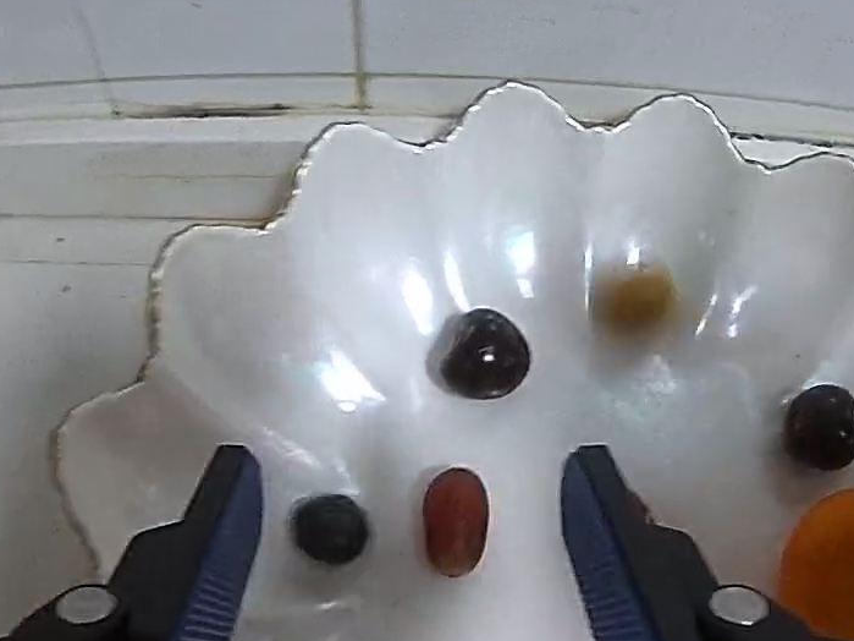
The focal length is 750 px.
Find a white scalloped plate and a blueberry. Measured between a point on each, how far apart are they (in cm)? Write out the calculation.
White scalloped plate: pixel (518, 110), depth ≈ 25.0 cm
Blueberry: pixel (331, 530), depth ≈ 20.7 cm
Difference in the image plane ≈ 14.2 cm
Depth difference = 25.0 − 20.7 = 4.3 cm
Total distance = √(difference in the image plane² + depth difference²) = √(14.2² + 4.3²) = 14.8 cm
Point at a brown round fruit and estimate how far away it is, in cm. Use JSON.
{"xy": [634, 294], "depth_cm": 25.9}
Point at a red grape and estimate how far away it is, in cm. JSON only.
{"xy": [453, 520], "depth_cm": 20.3}
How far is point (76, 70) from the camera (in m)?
0.276
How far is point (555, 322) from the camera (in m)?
0.256
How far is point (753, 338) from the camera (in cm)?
25.1
